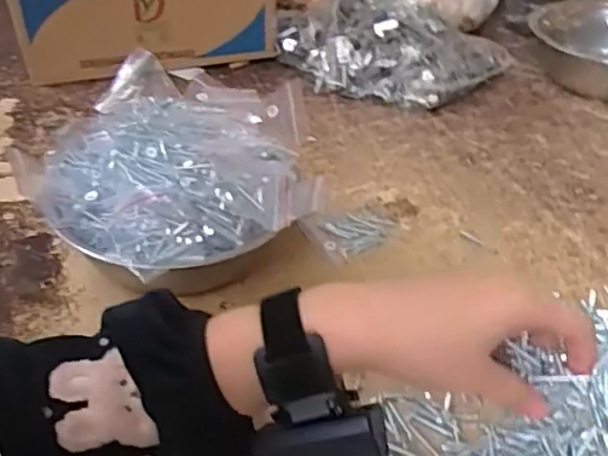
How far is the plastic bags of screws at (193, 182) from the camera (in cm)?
53.7
